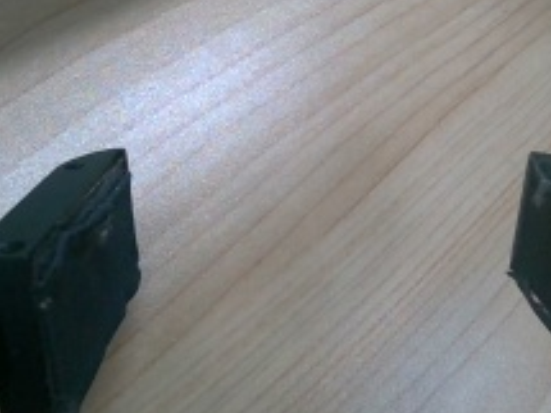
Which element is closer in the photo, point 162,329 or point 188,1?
point 162,329

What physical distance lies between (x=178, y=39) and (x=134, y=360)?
0.243 feet

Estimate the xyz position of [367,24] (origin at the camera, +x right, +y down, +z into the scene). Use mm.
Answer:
(26, -51, 155)

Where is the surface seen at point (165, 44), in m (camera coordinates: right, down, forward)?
(-0.026, -0.038, 0.132)

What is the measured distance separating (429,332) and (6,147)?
0.101m

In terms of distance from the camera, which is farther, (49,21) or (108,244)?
(49,21)

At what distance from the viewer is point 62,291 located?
7.3 cm

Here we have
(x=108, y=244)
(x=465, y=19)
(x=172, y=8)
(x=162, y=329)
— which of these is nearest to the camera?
(x=108, y=244)

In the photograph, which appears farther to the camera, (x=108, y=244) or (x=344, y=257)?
(x=344, y=257)

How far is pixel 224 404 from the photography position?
4.36 inches

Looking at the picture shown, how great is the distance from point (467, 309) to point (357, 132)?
0.170 feet

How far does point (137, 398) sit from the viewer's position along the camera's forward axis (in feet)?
0.349

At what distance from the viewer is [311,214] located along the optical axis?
0.428 ft

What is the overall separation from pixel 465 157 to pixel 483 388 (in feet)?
0.197

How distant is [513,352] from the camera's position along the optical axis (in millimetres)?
136

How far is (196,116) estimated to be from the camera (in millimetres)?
129

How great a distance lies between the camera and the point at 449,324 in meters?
0.133

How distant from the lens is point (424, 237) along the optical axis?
13.9cm

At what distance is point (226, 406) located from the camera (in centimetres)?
11.1

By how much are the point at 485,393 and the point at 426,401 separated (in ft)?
0.054

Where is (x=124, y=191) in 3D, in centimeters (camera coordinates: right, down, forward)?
(-2.5, -0.3, 9.2)

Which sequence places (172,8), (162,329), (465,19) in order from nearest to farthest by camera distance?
1. (162,329)
2. (172,8)
3. (465,19)
